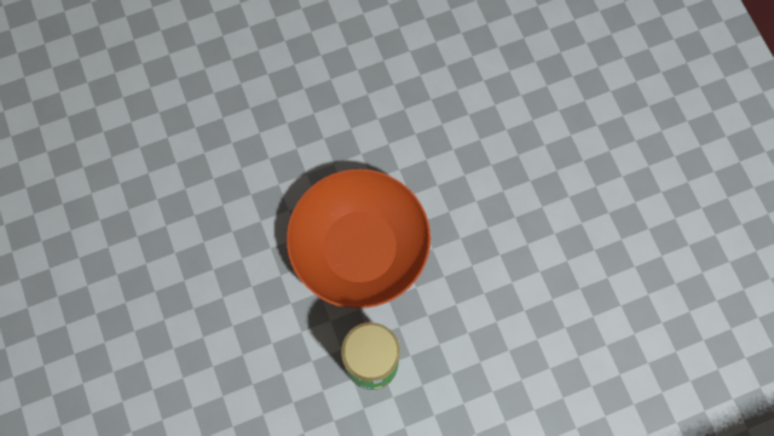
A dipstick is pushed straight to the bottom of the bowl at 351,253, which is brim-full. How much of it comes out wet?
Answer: Approx. 0.047 m
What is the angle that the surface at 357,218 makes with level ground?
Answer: Approx. 1°
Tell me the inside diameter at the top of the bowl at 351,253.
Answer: Approx. 0.174 m
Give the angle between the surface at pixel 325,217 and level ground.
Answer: Approx. 38°
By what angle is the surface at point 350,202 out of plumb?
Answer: Approx. 52°
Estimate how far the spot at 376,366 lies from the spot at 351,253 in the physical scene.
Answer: Approx. 0.199 m
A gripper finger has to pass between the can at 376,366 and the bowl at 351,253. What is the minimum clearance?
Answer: Approx. 0.028 m
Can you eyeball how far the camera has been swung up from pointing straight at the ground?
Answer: Approx. 16°
